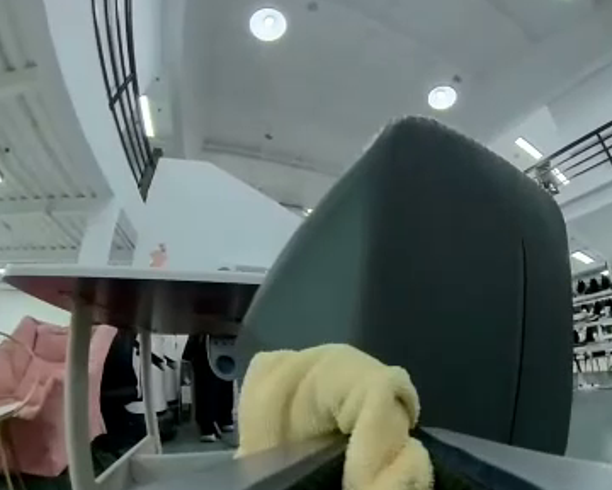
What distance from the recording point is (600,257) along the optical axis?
3508 millimetres

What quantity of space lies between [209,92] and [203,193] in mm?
3064

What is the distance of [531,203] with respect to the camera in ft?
0.715

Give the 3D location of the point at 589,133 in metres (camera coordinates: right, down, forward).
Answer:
(4.255, -2.206, 2.553)

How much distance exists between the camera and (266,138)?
6.742 metres

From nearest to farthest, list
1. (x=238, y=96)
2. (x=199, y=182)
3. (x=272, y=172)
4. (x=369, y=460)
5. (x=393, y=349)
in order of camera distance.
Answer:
1. (x=369, y=460)
2. (x=393, y=349)
3. (x=199, y=182)
4. (x=238, y=96)
5. (x=272, y=172)

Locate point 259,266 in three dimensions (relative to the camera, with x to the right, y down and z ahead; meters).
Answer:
(-0.657, 0.287, 3.732)

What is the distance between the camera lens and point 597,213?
7.729 feet

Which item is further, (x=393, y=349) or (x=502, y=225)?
(x=502, y=225)

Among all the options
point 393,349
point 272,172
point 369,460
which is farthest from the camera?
point 272,172

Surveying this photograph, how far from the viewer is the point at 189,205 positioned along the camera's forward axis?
3.874 m

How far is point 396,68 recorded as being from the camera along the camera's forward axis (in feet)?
15.753

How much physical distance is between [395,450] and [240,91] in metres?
6.686

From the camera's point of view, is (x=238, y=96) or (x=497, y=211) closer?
(x=497, y=211)

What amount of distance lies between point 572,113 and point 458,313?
19.352 ft

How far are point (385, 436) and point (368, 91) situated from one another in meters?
6.472

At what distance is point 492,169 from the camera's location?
0.208 m

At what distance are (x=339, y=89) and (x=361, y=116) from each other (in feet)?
2.889

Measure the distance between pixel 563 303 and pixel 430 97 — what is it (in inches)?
204.06

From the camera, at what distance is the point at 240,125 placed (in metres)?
6.514

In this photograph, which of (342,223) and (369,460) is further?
(342,223)

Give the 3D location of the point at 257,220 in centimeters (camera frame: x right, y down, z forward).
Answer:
(-72.2, -37.2, 404.6)

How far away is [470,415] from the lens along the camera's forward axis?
143 millimetres
